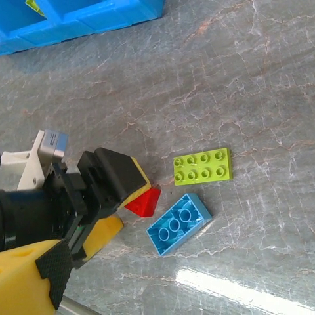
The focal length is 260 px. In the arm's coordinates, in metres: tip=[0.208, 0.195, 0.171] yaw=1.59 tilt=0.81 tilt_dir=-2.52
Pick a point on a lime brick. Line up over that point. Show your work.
Lime brick: at (203, 165)
Spot straight below the gripper: (286, 223)
Error right in the image ≈ -0.078 m
Error up in the image ≈ 0.057 m
Image right, in the arm's axes = (cos(yaw), sin(yaw)) = (cos(1.59), sin(1.59)) = (-0.019, 1.000)
Image up, in the arm's axes = (-sin(yaw), cos(yaw)) = (-1.000, -0.019)
Move = error right · image right + error up · image up = -0.078 · (-0.019, 1.000) + 0.057 · (-1.000, -0.019) = (-0.056, -0.079) m
New position = tip + move = (0.208, 0.195) + (-0.056, -0.079) = (0.152, 0.116) m
Distance to move = √((-0.056)² + (-0.079)²) = 0.097 m
Already lined up (within 0.02 m)? 0.097 ≥ 0.02, so no
